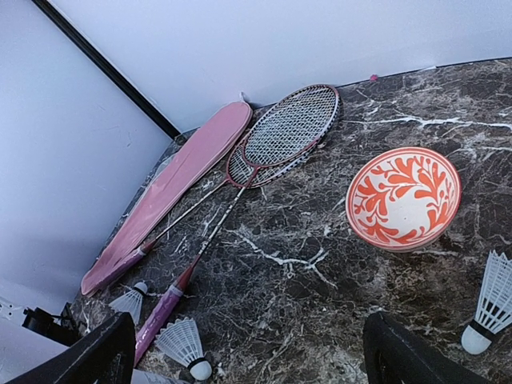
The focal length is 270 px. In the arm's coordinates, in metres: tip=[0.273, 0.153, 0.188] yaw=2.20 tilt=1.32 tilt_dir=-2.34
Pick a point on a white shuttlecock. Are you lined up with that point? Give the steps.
White shuttlecock: pixel (178, 340)
Spot straight below the gripper: (365, 372)
Offset right in the picture ≈ -0.208 m
Offset up in the picture ≈ 0.062 m
Picture right, in the arm's axes = (cos(yaw), sin(yaw)) = (cos(2.20), sin(2.20)) = (-0.589, 0.808)
Picture up, in the arm's axes = (-sin(yaw), cos(yaw)) = (-0.808, -0.589)
Move = offset right · picture right + offset up · picture up = -0.208 · (-0.589, 0.808) + 0.062 · (-0.808, -0.589) = (0.072, -0.205) m
Target = tip + move = (0.273, 0.153) + (0.072, -0.205) = (0.345, -0.052) m
Distance to move = √(0.072² + (-0.205)²) = 0.217 m
Lined up (within 0.02 m)? 0.217 ≥ 0.02, so no
